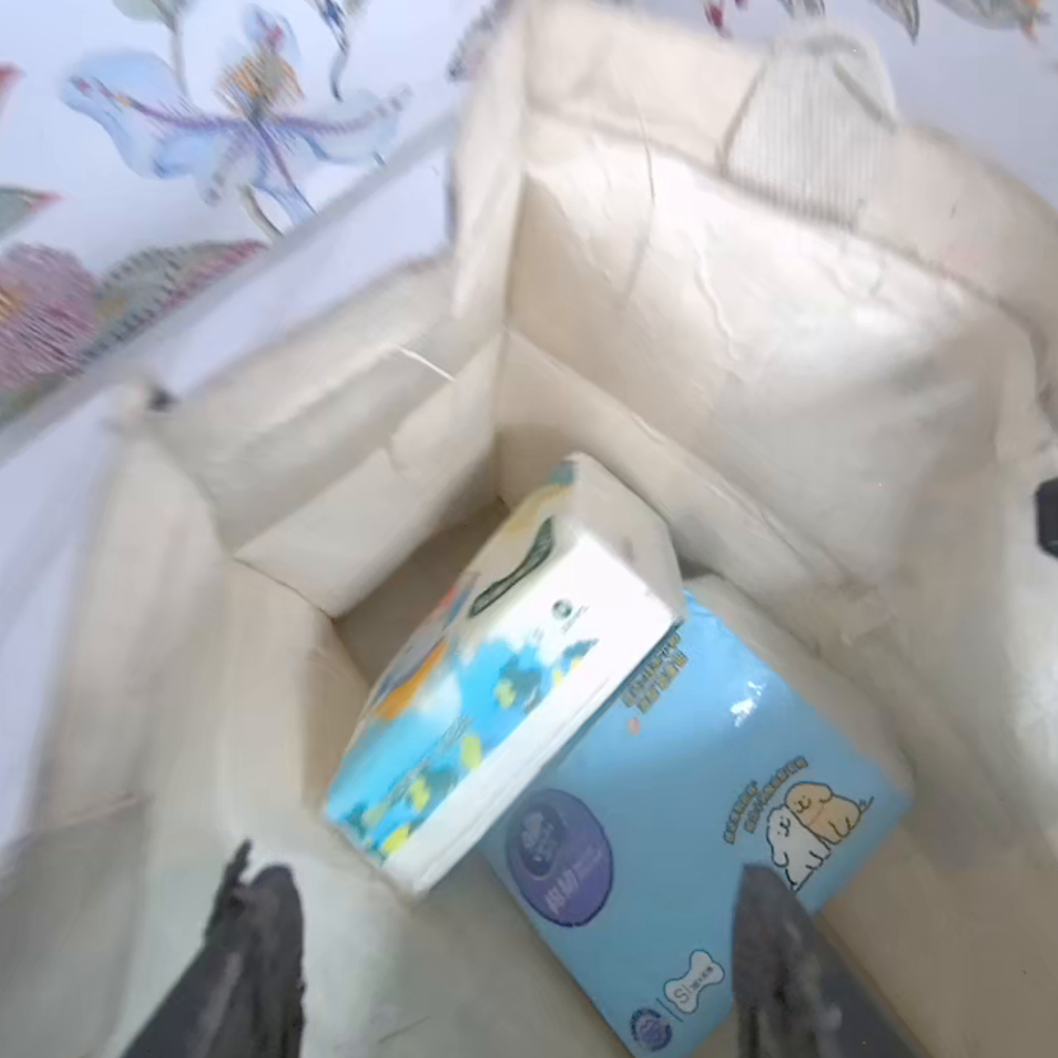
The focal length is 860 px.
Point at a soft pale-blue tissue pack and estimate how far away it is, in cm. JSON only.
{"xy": [738, 762], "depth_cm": 28.8}
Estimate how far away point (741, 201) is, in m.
0.223
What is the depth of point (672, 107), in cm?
21.2
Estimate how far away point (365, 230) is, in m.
0.554
